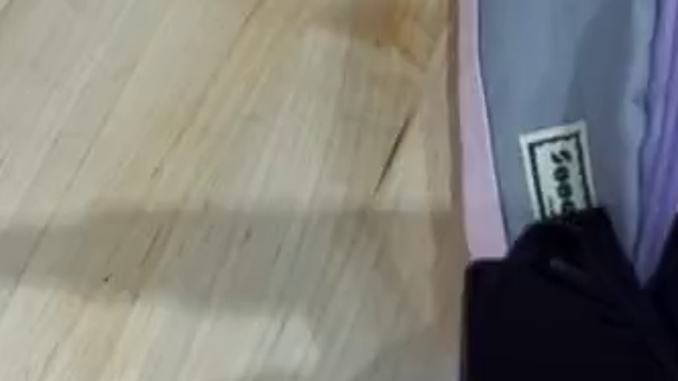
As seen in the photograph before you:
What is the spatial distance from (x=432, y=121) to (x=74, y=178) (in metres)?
0.12

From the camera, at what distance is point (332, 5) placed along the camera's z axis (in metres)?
0.27

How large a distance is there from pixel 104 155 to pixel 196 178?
1.18 inches

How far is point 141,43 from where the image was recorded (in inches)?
10.45

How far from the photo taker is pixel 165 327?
0.813ft

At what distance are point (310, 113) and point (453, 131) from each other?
2.03 inches

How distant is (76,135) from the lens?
0.846 ft

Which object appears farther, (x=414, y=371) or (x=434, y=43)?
(x=434, y=43)

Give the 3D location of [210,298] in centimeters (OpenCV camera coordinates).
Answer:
(-4.1, 3.5, 25.0)

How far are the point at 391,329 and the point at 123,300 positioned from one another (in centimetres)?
8.6

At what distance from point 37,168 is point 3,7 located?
2.23 inches

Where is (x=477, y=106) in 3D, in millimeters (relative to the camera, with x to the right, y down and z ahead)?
(46, -28, 240)

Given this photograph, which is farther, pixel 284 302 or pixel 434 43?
pixel 434 43

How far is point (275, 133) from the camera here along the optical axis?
0.26 meters

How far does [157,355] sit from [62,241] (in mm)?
47

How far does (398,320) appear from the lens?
0.828ft

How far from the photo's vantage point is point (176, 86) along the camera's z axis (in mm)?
263

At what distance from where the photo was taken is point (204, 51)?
266 mm

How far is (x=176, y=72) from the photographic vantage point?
264 millimetres

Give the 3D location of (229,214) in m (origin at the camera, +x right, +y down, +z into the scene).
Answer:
(-0.036, 0.008, 0.256)

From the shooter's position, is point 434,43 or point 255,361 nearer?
point 255,361
